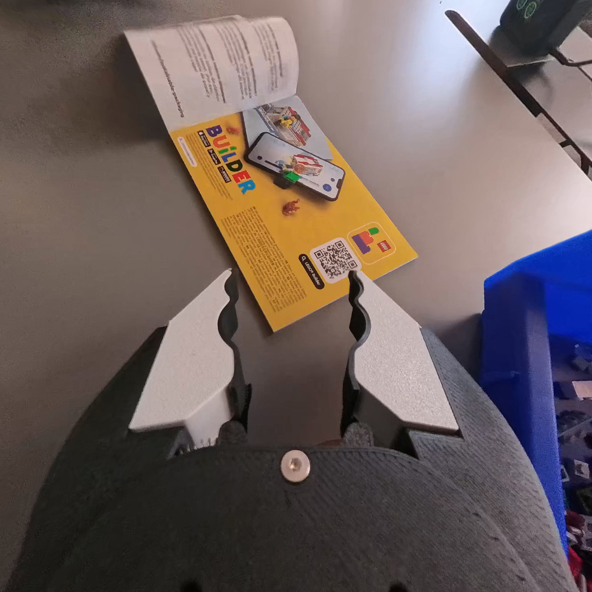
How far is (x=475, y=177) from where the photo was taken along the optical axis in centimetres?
22.7

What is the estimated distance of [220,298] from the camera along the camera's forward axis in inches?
4.20

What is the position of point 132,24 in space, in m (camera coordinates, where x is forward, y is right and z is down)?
(0.264, -0.175, -0.289)

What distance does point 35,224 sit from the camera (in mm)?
180

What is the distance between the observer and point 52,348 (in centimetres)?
15.3

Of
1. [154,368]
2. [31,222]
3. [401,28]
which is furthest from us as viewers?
[401,28]

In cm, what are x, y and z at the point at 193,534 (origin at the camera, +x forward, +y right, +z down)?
(4.2, -1.7, 4.0)

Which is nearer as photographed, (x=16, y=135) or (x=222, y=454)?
(x=222, y=454)

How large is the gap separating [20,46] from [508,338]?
0.476 meters

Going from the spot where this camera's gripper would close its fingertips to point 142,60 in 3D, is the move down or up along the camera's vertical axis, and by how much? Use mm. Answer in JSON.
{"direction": "up", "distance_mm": 164}

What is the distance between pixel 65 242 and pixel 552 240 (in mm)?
382

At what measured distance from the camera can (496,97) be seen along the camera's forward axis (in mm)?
269

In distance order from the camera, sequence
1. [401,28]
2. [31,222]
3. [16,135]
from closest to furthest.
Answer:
[31,222] → [16,135] → [401,28]

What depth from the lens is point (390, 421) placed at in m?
0.064

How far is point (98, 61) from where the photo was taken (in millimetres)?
242

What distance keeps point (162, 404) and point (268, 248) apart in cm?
13.7

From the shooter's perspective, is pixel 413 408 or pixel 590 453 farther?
pixel 590 453

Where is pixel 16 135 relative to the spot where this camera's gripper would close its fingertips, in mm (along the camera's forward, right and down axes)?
(52, -229, -117)

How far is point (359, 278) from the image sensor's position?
125mm

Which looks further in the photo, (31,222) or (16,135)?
(16,135)

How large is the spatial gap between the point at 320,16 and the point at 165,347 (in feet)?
1.361

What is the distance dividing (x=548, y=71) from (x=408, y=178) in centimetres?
26.3

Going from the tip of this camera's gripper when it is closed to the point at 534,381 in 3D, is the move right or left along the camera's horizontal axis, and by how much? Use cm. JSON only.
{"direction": "right", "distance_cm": 11.2}

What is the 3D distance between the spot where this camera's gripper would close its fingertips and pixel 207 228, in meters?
0.084

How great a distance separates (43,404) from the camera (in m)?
0.143

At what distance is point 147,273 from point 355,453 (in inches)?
6.89

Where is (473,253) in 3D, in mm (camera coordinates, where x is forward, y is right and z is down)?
(199, 142, -34)
